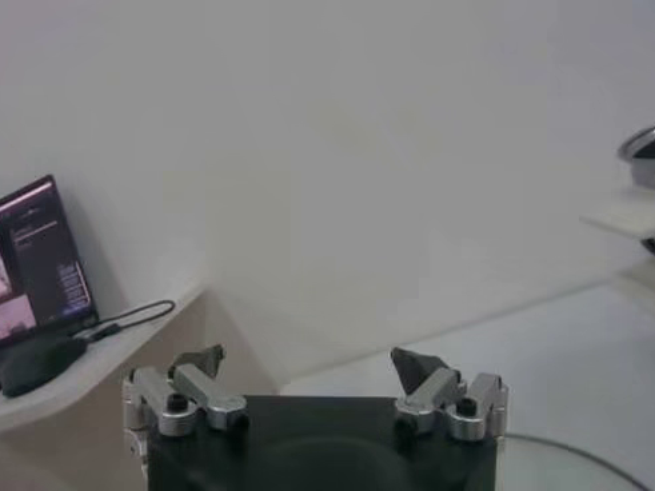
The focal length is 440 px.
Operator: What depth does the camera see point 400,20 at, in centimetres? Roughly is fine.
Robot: about 59 centimetres
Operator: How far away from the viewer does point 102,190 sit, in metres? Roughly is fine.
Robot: about 0.69 metres
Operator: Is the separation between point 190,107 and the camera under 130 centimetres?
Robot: yes
